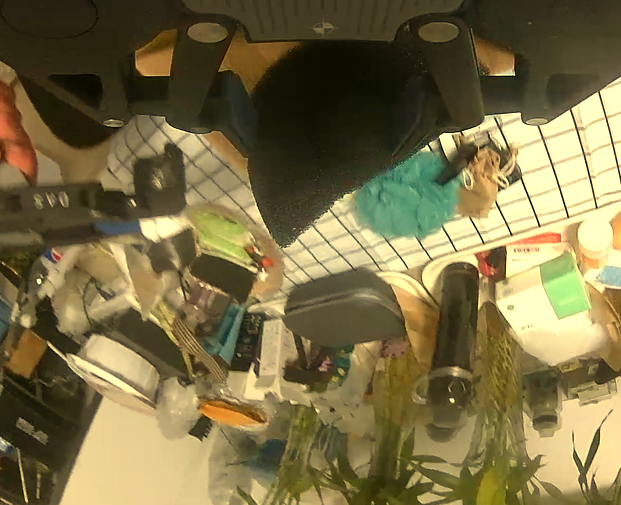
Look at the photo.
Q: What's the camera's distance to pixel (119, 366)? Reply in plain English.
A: The camera is separated from pixel (119, 366) by 77.6cm.
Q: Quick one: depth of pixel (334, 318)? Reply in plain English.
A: Measured from the camera, pixel (334, 318) is 68.1cm away.
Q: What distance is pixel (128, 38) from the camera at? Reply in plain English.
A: The distance between the camera and pixel (128, 38) comes out to 5.7cm.
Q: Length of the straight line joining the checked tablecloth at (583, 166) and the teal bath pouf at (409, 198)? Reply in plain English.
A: Measured in 3D, the distance from the checked tablecloth at (583, 166) to the teal bath pouf at (409, 198) is 24.3cm.
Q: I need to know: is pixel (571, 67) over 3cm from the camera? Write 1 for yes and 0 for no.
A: 1
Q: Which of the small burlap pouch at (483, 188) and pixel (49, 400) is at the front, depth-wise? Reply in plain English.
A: Of the small burlap pouch at (483, 188) and pixel (49, 400), the lower depth value goes to the small burlap pouch at (483, 188).
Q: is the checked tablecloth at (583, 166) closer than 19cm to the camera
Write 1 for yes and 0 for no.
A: 0
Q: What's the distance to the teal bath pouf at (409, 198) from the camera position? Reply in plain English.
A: The picture puts the teal bath pouf at (409, 198) at a depth of 43.1cm.
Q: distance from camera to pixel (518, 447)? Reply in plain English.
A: The range from the camera to pixel (518, 447) is 48.5cm.
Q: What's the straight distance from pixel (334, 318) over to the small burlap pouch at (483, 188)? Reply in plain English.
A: The Euclidean distance from pixel (334, 318) to the small burlap pouch at (483, 188) measures 35.5cm.
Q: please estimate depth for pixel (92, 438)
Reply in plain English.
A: Seen from the camera, pixel (92, 438) lies at a depth of 109.4cm.
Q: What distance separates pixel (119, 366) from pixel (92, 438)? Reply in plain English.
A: The straight-line distance between pixel (119, 366) and pixel (92, 438) is 60.2cm.
